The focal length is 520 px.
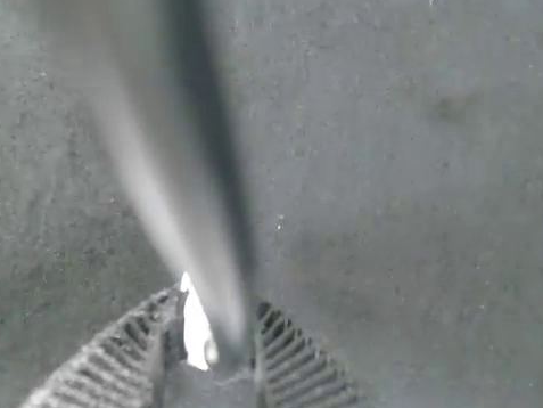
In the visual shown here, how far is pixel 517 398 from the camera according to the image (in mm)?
201

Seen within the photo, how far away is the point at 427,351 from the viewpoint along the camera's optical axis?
0.196 metres

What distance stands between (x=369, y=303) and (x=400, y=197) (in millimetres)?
41

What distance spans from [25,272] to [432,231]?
14.8 centimetres

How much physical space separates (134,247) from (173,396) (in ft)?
0.180

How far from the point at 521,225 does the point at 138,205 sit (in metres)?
0.143

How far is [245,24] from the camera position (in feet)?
0.618

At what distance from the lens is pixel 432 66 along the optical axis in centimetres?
19.7

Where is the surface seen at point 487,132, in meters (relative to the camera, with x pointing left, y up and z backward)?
(-0.081, 0.027, -0.200)

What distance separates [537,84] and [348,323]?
114 millimetres

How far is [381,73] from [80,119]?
0.111m

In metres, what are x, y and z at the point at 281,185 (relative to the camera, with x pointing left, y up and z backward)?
(-0.004, 0.007, -0.190)

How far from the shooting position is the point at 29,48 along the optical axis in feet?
0.587

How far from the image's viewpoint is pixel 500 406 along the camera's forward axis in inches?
7.86

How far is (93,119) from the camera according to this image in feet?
0.596

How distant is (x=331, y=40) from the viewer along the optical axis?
193 millimetres

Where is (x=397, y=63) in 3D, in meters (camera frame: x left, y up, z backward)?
(-0.047, 0.052, -0.195)

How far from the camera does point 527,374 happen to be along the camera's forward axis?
201 mm
